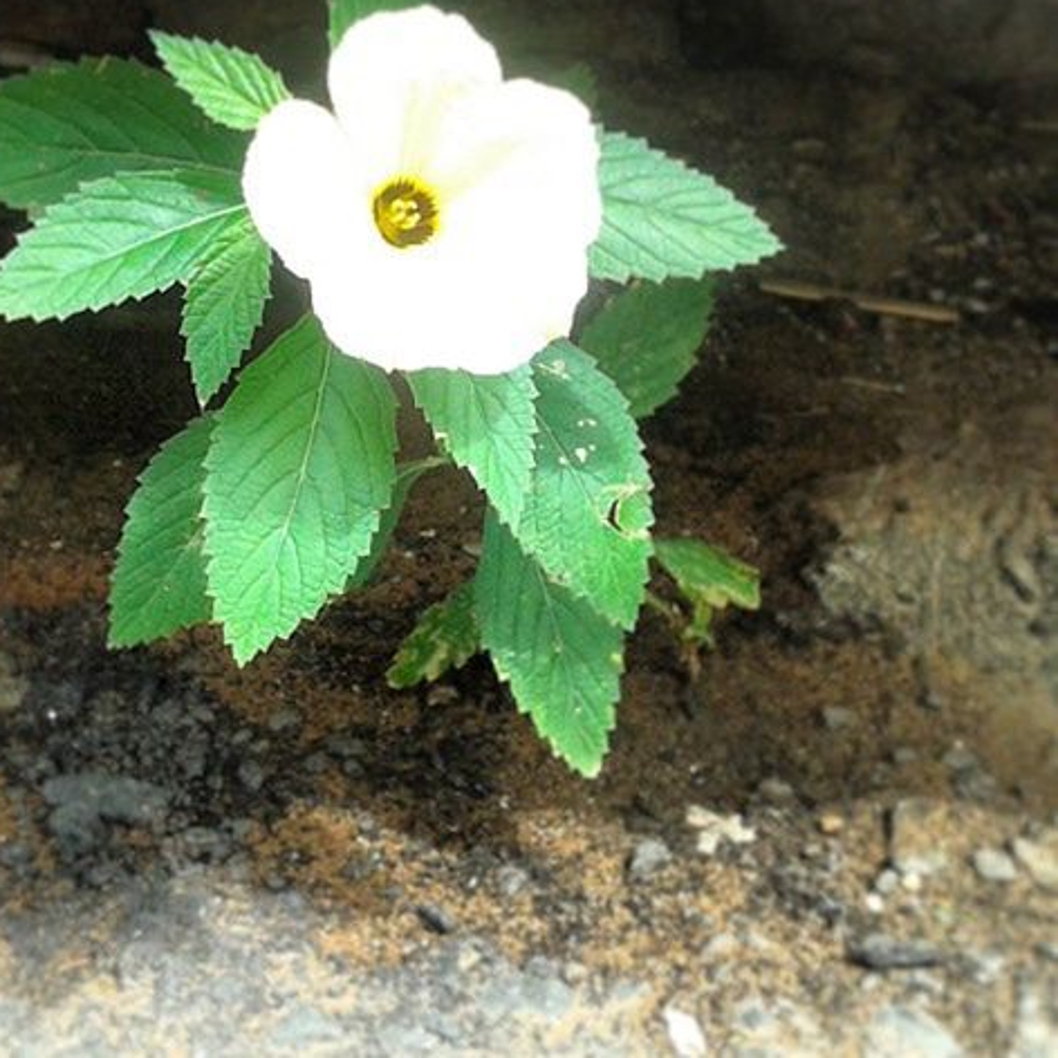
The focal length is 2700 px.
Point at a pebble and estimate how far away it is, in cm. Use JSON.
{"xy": [99, 805], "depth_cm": 42.8}
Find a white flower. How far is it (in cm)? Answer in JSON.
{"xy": [429, 200], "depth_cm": 39.0}
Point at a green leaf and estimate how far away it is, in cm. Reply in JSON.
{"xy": [292, 483], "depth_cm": 39.3}
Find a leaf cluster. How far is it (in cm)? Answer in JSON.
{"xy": [328, 409], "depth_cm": 39.7}
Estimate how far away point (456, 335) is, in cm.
37.5
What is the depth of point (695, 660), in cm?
45.3
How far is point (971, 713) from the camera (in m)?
0.452
